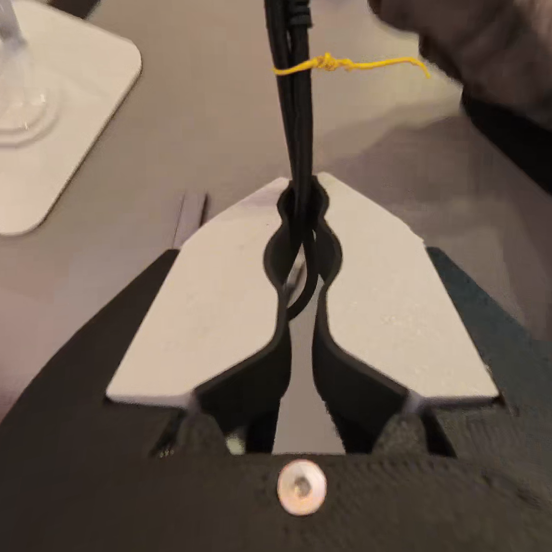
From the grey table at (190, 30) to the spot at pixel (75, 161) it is 7.3in.
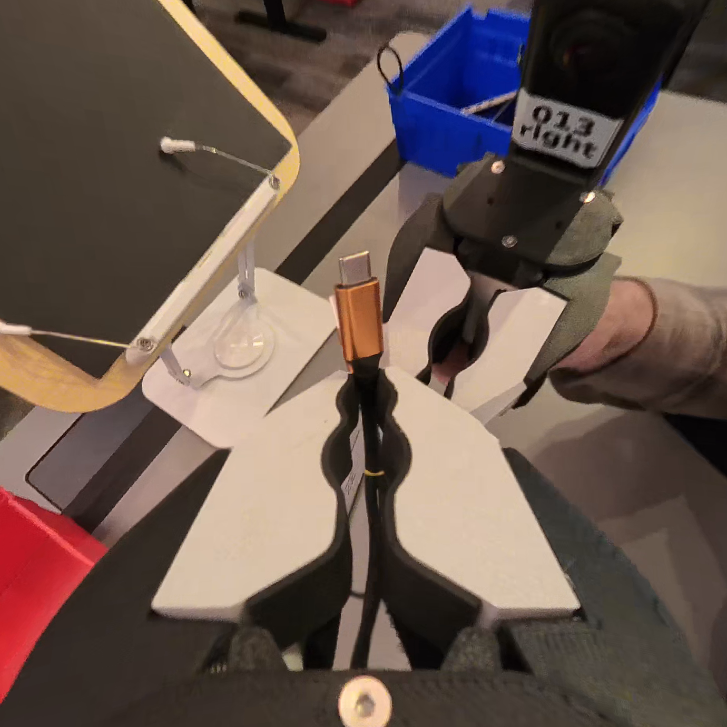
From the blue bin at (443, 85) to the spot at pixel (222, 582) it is 31.1in.
